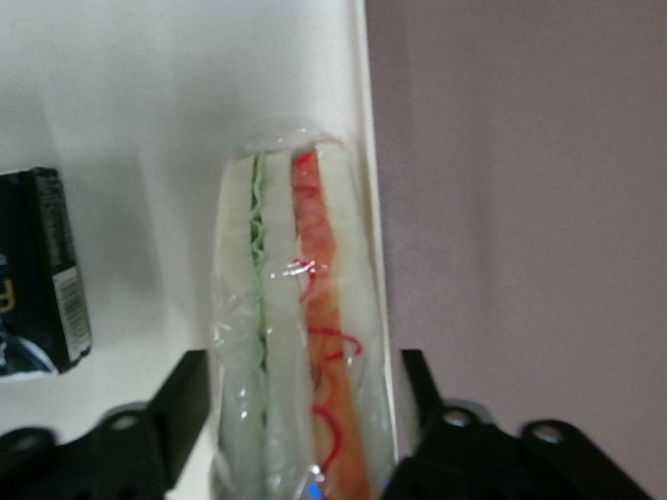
what's the side-to-side gap from the fingers to the cream tray seen at (x=121, y=50)
Reply in plain English. 7.6 cm left or so.
What's the spacing between the jaw tips and the small black packet seen at (x=3, y=274)? Reply in plain English. approx 10.6 cm
To point my fingers straight at the sandwich seen at (x=302, y=313), up or down in my image? Reply in plain English. Up, in the camera frame.
